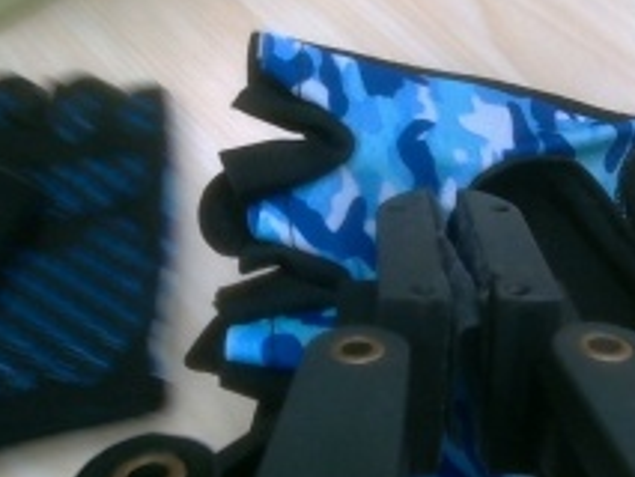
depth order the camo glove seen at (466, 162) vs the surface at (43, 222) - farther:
surface at (43, 222)
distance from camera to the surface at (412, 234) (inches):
3
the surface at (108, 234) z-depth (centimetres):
18
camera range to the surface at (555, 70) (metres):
0.21
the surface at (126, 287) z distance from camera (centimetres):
18
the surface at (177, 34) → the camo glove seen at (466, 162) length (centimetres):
16
